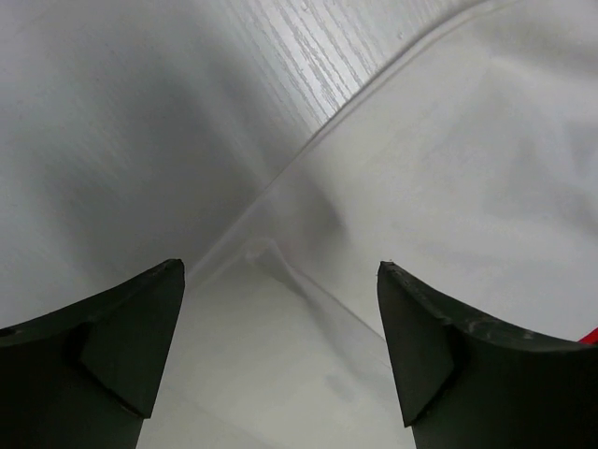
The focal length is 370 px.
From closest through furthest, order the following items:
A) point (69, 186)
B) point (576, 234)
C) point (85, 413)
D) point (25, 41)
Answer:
point (85, 413) < point (25, 41) < point (69, 186) < point (576, 234)

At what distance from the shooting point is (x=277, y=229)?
18.7 centimetres

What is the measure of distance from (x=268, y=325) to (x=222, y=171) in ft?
0.299

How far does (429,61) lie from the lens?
163 millimetres

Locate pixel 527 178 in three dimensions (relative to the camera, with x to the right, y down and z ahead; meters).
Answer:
(0.124, -0.026, 0.191)

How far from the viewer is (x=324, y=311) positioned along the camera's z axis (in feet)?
0.686

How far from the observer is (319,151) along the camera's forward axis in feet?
0.570

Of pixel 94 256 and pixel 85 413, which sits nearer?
pixel 85 413

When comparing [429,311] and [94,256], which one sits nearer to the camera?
[429,311]

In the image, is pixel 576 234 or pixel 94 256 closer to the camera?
pixel 94 256

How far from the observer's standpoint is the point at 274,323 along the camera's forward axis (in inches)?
8.21

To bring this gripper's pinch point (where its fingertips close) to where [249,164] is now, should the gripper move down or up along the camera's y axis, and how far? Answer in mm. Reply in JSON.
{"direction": "up", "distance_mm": 47}

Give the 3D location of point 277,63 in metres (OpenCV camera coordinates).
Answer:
(-0.006, -0.071, 0.157)

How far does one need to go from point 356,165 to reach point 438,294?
0.291ft

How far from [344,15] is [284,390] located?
207 millimetres

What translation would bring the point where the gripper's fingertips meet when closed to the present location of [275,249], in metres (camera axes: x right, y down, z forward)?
(-0.003, -0.006, 0.042)

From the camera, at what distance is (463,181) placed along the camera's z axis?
0.188 m

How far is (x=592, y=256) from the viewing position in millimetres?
215

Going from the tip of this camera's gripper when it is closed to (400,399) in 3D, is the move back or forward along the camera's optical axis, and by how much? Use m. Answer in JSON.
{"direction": "back", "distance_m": 0.029}

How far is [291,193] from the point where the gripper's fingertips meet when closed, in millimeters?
46

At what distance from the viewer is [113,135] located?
16.2 centimetres

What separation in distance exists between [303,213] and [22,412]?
0.452 feet

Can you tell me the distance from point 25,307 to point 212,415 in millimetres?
125

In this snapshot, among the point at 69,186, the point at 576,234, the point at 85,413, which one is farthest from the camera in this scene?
the point at 576,234

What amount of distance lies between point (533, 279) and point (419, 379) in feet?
0.523

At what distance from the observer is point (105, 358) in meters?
0.090

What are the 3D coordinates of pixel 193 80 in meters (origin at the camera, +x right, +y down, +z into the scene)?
(-0.042, -0.063, 0.157)
